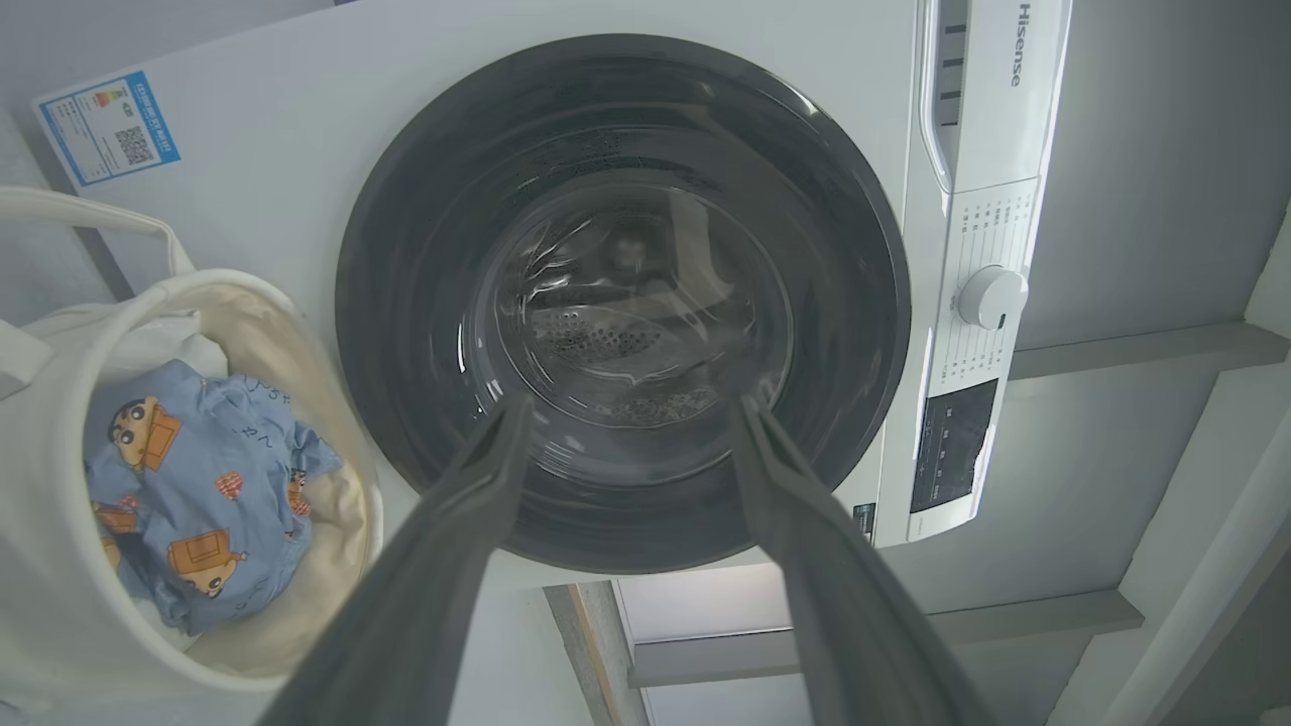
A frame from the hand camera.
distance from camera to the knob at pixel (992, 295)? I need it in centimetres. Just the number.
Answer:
42.2
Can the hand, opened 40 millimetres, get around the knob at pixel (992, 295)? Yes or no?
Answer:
no
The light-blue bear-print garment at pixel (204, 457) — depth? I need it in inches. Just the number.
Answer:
13.8
